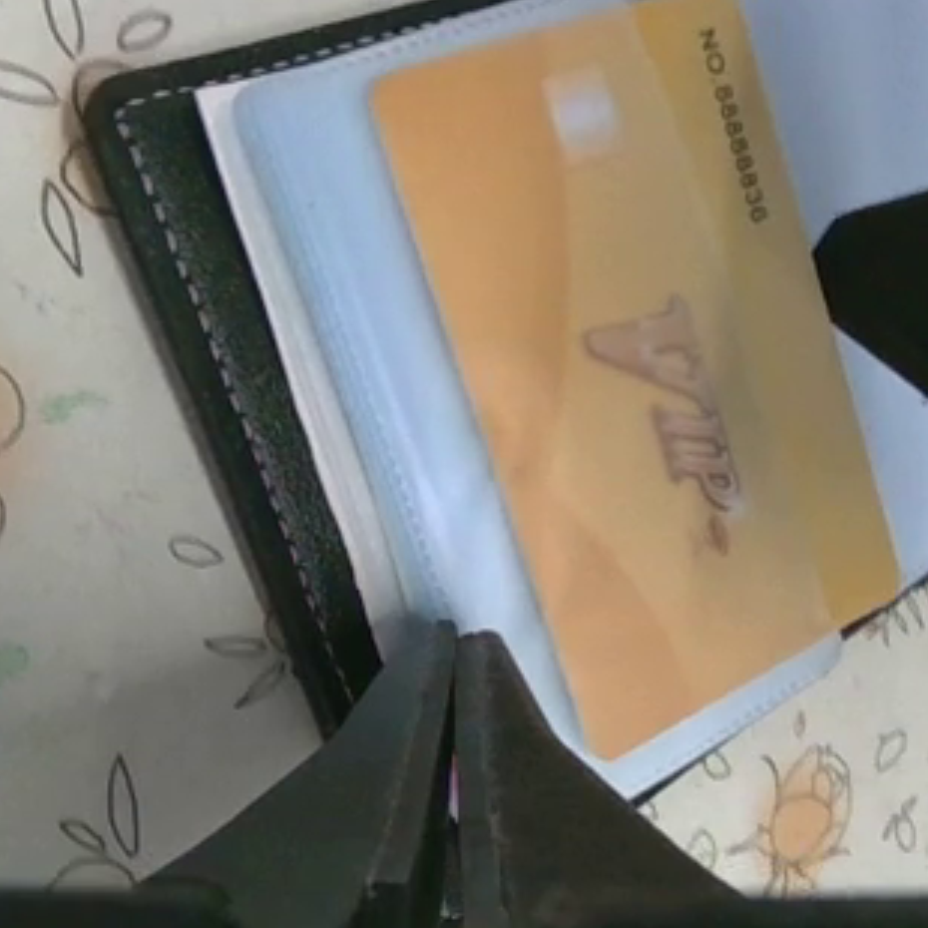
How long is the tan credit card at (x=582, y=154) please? 84 millimeters
